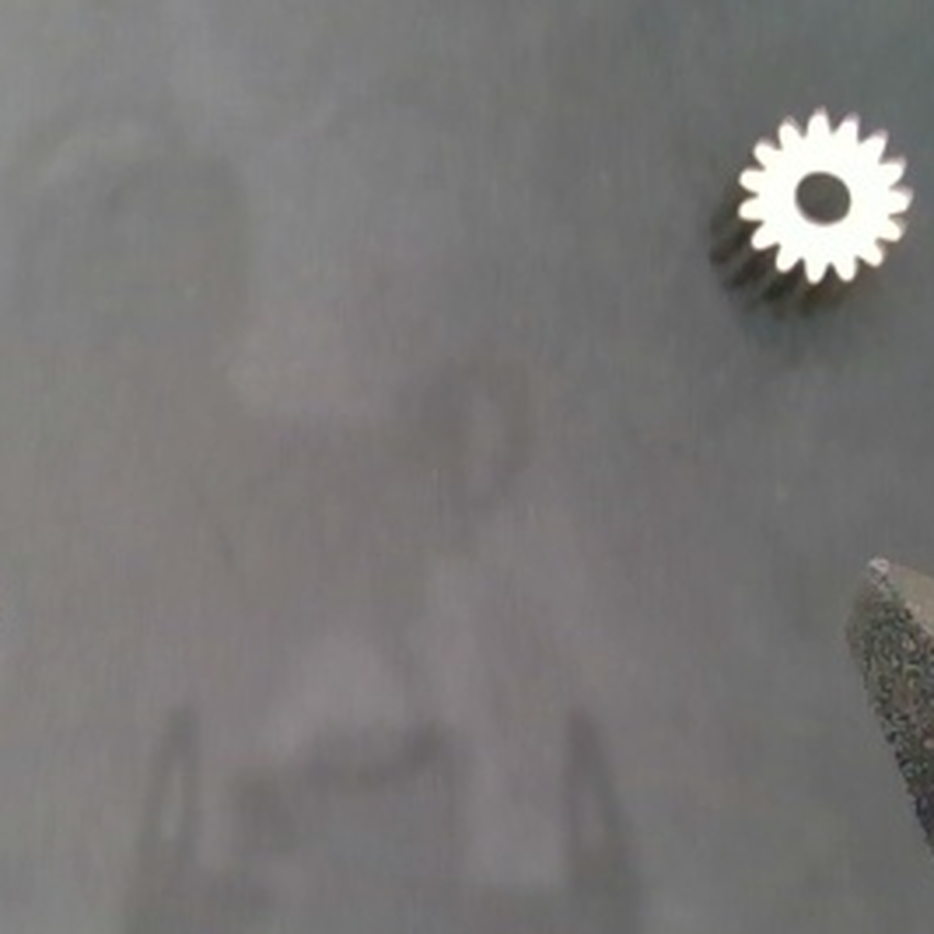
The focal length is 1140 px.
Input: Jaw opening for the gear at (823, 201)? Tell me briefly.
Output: 4.1 cm wide.
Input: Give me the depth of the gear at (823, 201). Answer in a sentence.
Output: The camera is 28.7 cm from the gear at (823, 201).
